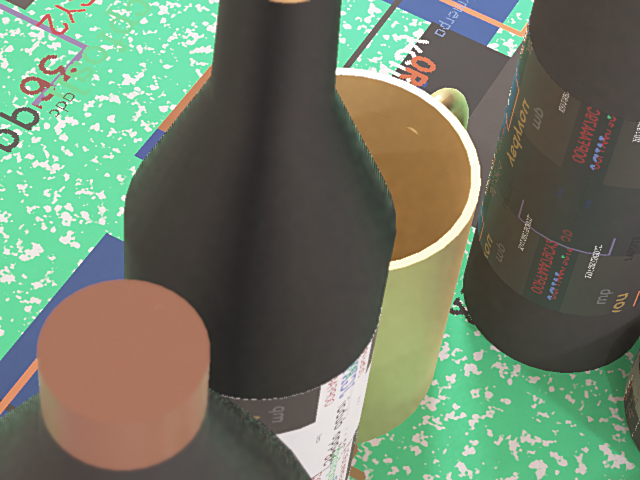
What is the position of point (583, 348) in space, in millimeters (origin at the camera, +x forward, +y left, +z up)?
(668, -102, -42)

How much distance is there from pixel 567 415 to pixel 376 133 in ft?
0.44

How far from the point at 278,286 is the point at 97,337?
0.499ft

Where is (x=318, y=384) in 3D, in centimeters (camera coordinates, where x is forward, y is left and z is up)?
(48.9, 0.0, -4.1)

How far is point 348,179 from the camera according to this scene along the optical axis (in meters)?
0.45

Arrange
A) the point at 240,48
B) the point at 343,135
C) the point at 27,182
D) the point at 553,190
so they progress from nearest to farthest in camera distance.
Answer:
the point at 240,48
the point at 343,135
the point at 553,190
the point at 27,182

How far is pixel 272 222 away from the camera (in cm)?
44.2

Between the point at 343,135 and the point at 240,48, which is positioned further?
the point at 343,135

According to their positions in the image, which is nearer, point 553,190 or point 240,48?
point 240,48

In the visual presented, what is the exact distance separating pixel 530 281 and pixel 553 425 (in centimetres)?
6.2

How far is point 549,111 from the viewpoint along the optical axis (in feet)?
1.90

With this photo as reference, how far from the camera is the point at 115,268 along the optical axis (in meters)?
0.69

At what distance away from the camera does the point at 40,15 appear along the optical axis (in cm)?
77.4

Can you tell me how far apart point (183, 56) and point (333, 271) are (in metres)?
0.33

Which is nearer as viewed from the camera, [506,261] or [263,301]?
[263,301]

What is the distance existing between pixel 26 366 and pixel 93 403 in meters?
0.38

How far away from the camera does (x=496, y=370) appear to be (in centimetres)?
67.9

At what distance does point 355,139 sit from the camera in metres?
0.45

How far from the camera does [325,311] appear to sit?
460mm

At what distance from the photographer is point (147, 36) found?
0.77 metres

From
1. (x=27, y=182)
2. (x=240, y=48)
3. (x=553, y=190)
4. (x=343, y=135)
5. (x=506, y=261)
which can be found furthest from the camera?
(x=27, y=182)

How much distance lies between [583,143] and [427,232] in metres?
0.10

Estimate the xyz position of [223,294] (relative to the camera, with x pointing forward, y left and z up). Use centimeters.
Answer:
(45.3, 2.5, -1.4)
